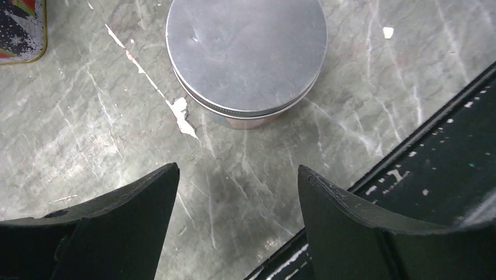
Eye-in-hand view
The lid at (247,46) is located 0.07 metres from the end effector's fingertips.
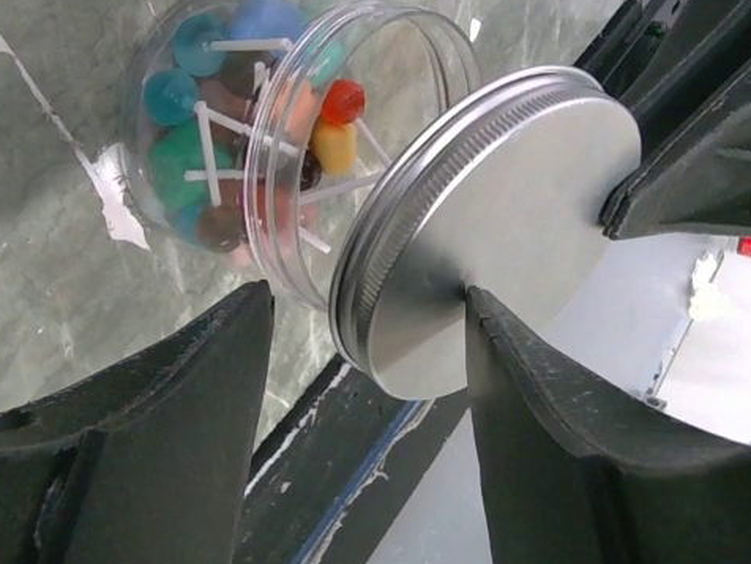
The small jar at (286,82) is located 0.05 metres from the end effector's fingertips.
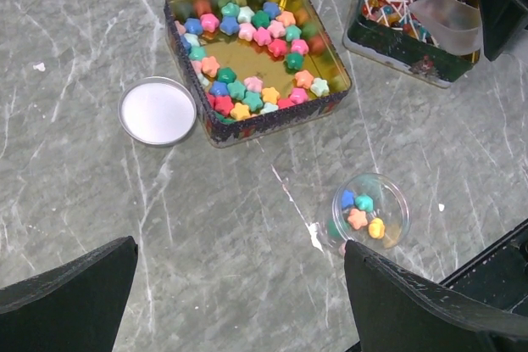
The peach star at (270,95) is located 0.32 metres from the end effector's fingertips.
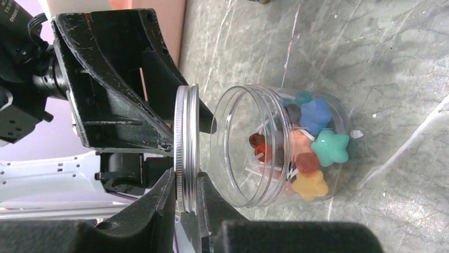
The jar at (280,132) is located 0.06 metres from the end effector's fingertips.
